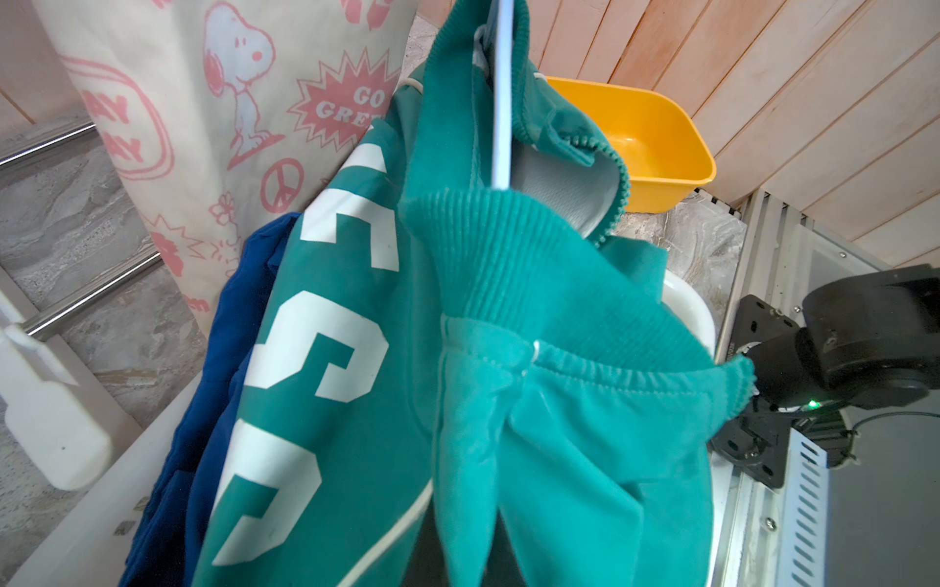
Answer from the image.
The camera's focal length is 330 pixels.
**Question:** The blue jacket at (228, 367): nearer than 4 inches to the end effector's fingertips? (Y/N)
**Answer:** N

